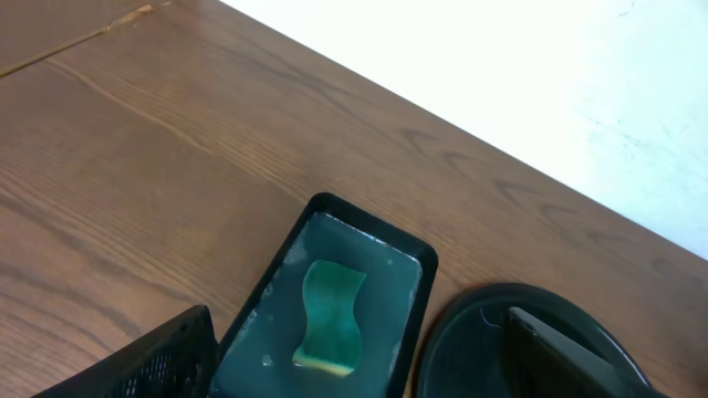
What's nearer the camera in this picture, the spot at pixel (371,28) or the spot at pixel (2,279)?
The spot at pixel (2,279)
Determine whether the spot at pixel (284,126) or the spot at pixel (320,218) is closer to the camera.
The spot at pixel (320,218)
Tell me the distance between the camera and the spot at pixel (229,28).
69.6cm
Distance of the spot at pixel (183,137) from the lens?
51.4cm
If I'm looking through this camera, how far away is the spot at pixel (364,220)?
48.9cm
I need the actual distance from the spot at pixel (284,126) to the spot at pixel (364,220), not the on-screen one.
21.9cm
